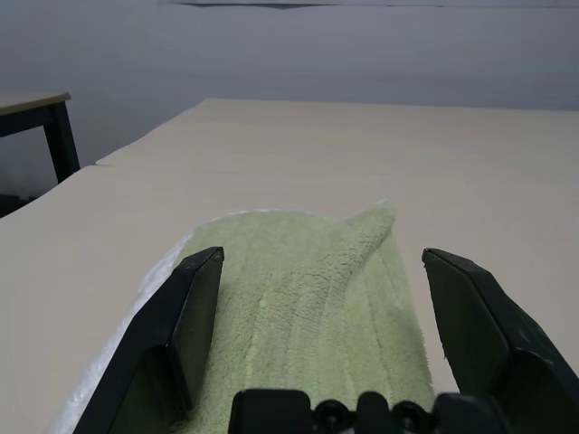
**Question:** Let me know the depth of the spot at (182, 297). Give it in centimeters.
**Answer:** Its depth is about 8.8 cm.

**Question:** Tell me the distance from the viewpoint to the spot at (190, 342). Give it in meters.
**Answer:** Maybe 0.087 m.

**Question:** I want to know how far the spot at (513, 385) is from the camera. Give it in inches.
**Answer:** That's 3.0 in.

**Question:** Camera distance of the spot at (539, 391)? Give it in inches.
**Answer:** I'd say 2.8 in.

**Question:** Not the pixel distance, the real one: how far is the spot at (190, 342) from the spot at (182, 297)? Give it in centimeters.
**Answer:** The distance is about 1.1 cm.

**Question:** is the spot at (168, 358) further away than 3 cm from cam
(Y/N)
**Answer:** Y.

